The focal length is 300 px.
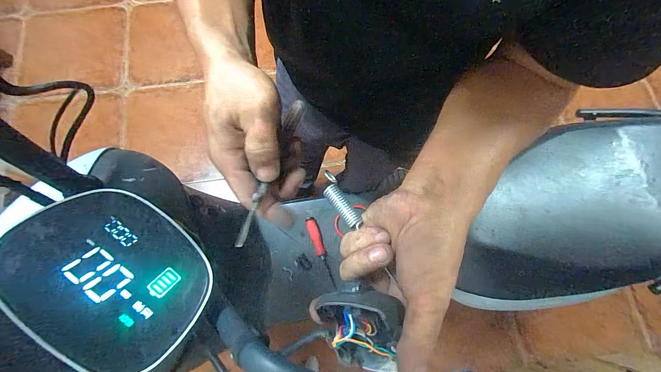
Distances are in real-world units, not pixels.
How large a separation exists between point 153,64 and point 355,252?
62.38 inches

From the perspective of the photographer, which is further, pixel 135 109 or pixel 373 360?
pixel 135 109

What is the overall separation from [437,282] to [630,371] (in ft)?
4.325

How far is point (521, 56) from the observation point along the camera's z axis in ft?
0.877

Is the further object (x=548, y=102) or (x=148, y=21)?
(x=148, y=21)

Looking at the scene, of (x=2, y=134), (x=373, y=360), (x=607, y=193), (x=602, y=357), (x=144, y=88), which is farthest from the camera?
(x=144, y=88)

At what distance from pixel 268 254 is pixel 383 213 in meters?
0.690

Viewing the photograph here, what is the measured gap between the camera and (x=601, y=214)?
518 millimetres

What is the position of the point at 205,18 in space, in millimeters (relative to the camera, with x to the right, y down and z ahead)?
(-103, -138, 247)

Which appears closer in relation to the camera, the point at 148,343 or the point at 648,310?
the point at 148,343

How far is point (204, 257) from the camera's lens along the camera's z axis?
0.281m

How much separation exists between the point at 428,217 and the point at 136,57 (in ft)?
5.510

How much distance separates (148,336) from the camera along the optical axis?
23.7cm

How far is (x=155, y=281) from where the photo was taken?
10.01 inches

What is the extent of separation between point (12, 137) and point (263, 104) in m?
0.226

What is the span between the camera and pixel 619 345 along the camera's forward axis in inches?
43.21

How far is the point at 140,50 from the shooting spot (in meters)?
1.429

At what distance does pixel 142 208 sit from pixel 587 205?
2.198ft

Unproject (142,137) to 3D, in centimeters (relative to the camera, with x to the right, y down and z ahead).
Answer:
(-78.2, -20.0, 124.0)

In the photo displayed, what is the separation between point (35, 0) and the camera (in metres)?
1.463

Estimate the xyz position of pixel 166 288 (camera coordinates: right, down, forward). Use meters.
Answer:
(-0.141, 0.088, 0.257)

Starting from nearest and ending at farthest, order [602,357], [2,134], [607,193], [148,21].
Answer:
[2,134]
[607,193]
[602,357]
[148,21]

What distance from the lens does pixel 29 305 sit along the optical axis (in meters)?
0.208
